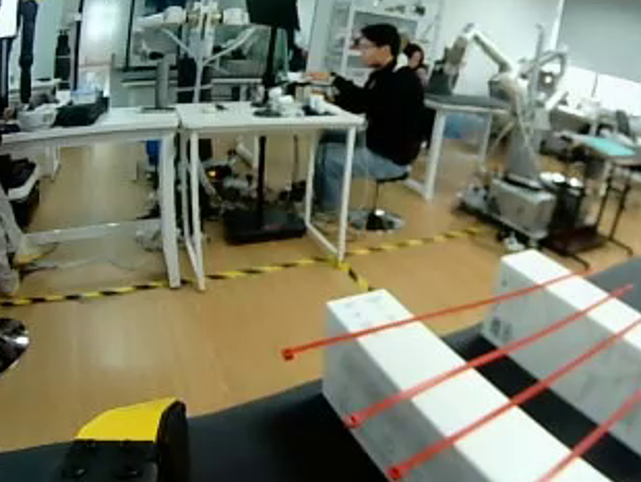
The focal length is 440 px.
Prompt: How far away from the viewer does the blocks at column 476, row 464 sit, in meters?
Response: 0.222

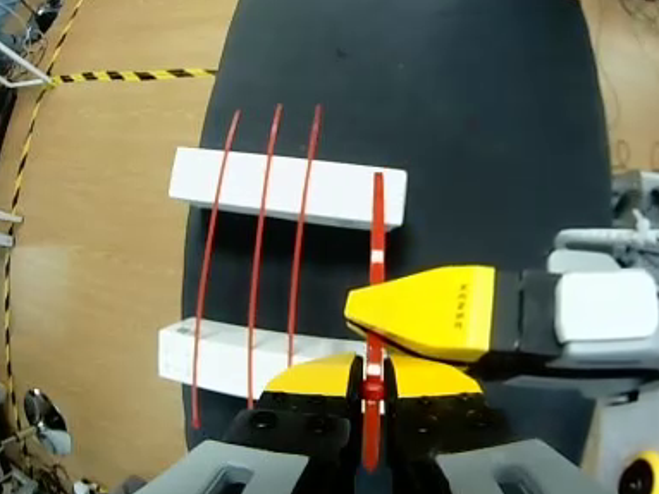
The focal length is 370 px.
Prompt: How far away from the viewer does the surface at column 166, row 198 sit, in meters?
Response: 1.317

